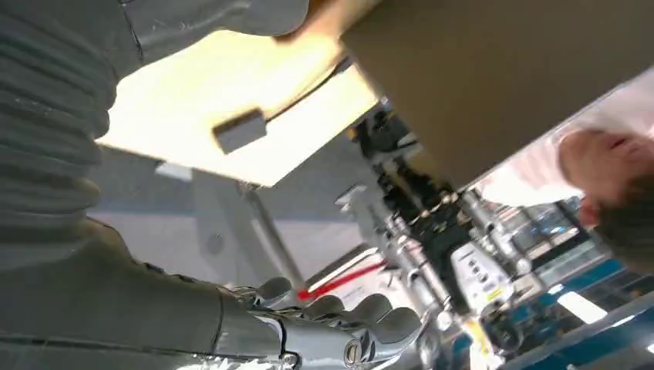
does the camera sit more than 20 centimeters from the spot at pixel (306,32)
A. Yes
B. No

A.

